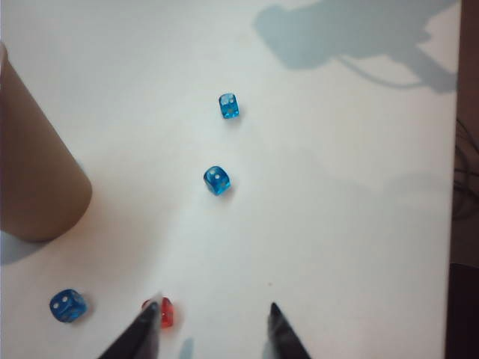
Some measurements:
- jaw tip to the blue die at x=67, y=304 distance (inches): 4.1
